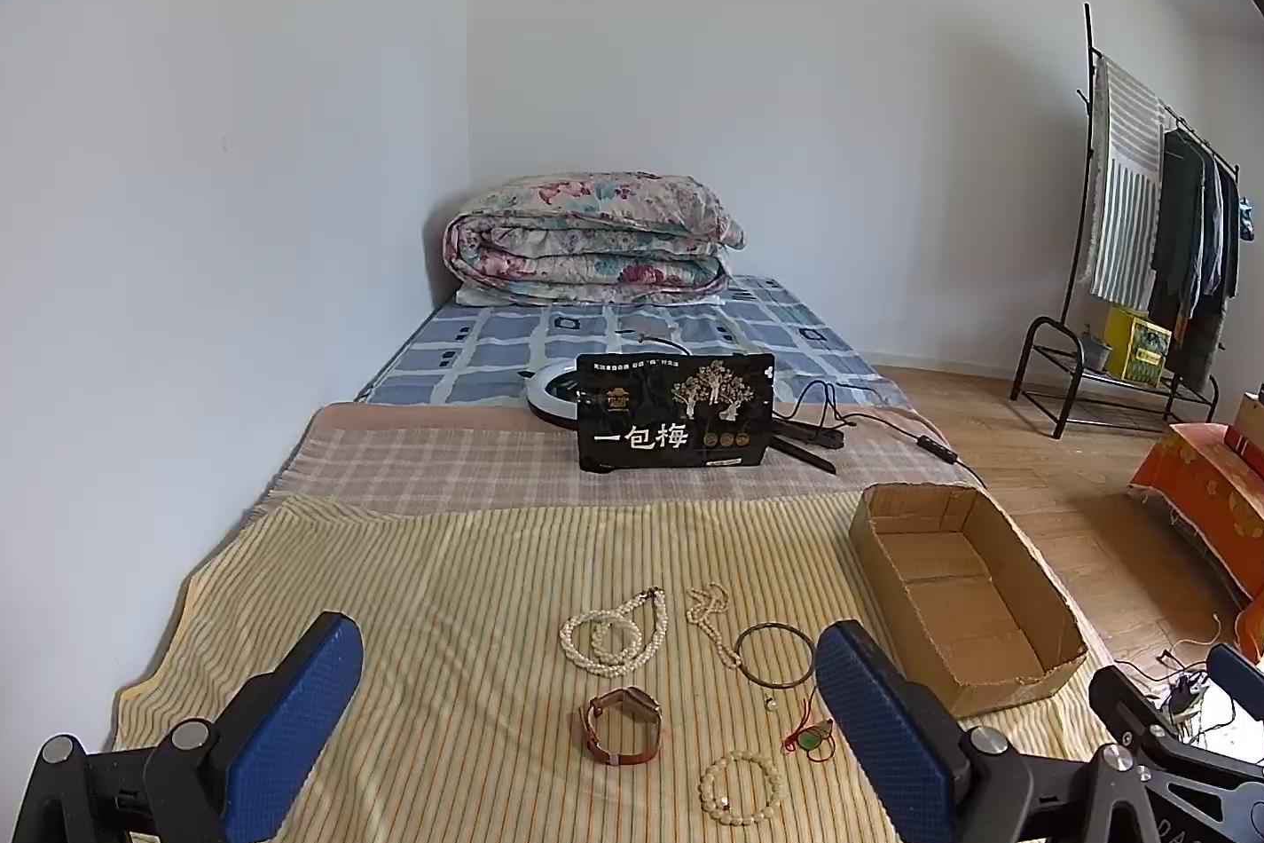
Q1. Locate the yellow striped blanket with one point.
A1. (421, 616)

